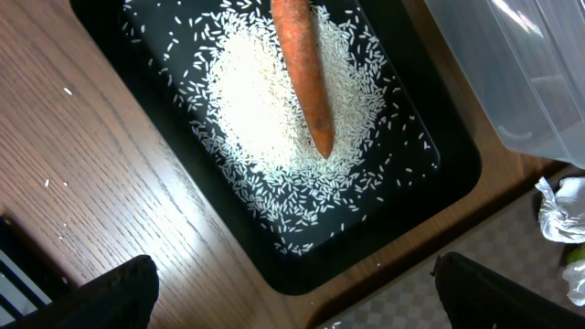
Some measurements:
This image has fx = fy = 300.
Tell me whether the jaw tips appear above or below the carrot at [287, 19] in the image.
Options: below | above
below
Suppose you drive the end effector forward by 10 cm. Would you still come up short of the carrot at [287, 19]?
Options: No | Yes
Yes
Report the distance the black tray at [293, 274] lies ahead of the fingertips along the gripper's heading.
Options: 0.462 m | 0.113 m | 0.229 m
0.113 m
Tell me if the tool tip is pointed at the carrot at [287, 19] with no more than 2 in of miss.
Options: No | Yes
No
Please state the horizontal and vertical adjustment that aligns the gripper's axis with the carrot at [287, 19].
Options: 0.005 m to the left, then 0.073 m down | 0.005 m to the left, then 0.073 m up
0.005 m to the left, then 0.073 m up
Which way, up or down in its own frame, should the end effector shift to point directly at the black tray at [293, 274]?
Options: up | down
down
